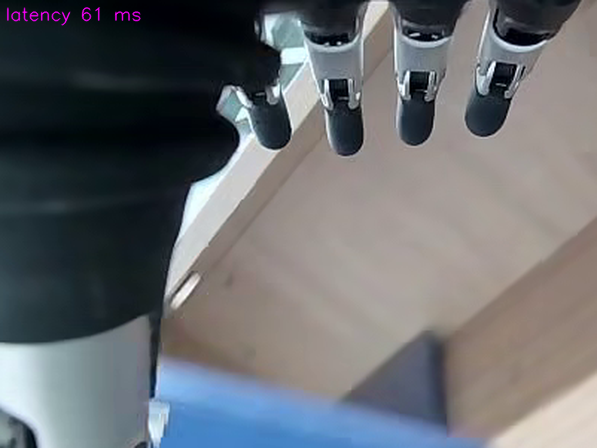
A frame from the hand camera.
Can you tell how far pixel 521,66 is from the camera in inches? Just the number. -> 5.7
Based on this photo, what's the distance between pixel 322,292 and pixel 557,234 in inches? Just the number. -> 14.4
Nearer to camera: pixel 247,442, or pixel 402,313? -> pixel 247,442
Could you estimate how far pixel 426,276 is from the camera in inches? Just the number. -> 28.3
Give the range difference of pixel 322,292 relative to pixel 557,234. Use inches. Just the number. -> 4.5
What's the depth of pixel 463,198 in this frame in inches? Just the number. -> 26.1
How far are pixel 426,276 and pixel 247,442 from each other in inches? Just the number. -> 23.1
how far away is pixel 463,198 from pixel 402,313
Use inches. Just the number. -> 8.5
